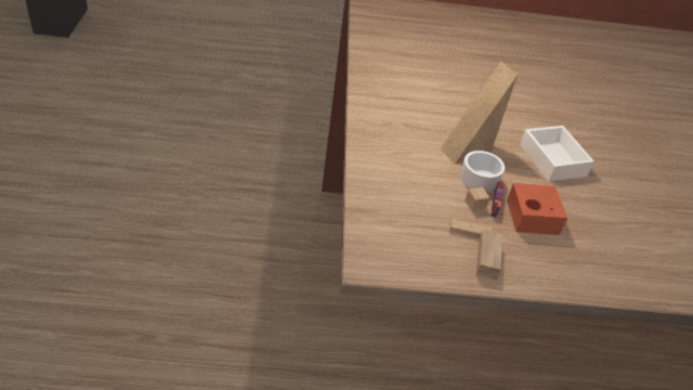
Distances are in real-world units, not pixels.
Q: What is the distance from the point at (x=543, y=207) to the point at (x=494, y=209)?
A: approx. 8.1 centimeters
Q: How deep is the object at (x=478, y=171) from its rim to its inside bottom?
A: approx. 3.4 centimeters
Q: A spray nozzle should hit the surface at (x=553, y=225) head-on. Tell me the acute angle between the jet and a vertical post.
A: approx. 90°
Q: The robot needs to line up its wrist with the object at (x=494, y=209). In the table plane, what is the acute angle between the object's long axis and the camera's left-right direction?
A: approx. 74°
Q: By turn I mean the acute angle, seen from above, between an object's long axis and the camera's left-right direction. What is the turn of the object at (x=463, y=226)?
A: approx. 12°
